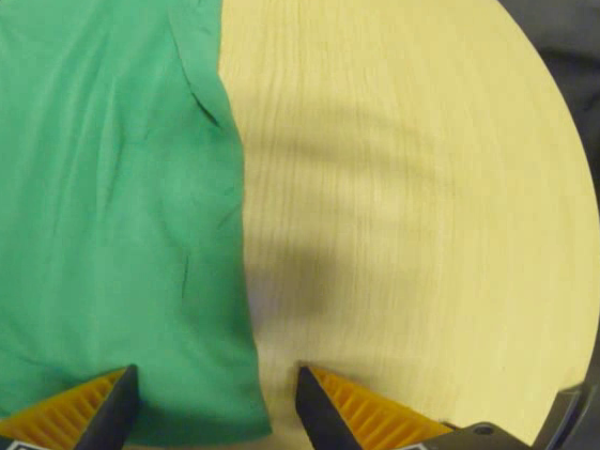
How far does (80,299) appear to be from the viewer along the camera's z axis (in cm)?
12.6

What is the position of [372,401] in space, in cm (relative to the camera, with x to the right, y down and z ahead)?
(3.2, 7.5, 11.4)

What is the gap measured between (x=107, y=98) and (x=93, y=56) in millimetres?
44

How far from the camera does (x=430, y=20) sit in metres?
0.246

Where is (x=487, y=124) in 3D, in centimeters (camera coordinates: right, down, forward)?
(14.3, -8.1, 21.5)

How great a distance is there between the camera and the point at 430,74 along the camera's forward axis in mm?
215

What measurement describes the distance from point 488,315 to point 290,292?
0.122 meters

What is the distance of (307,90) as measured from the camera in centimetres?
18.3

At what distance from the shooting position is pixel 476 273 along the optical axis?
0.582 feet

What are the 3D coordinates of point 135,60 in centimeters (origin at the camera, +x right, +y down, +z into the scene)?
(-8.8, -11.0, 16.0)

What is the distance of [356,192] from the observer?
0.171m

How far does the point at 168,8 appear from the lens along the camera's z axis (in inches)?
7.03

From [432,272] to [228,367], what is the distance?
11.4cm

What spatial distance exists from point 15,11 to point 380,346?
0.365 metres

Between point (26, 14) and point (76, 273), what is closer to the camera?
point (76, 273)

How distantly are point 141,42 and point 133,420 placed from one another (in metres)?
0.233

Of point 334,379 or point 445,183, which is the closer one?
point 334,379

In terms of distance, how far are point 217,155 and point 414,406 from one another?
0.178 metres

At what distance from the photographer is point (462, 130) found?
0.671ft

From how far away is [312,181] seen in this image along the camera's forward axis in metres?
0.167
